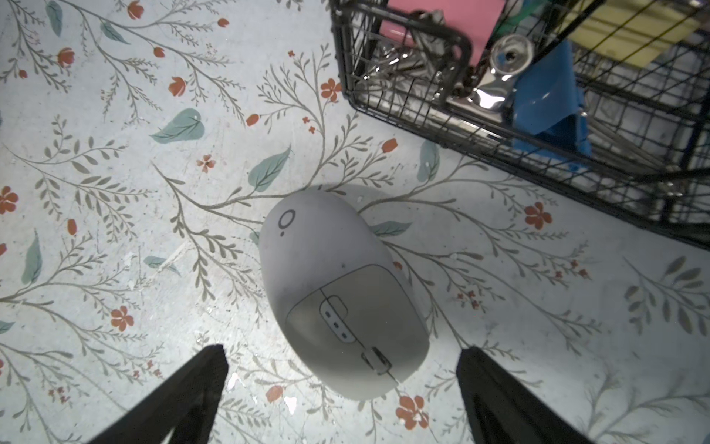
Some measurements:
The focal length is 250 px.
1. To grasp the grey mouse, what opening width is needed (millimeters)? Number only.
59
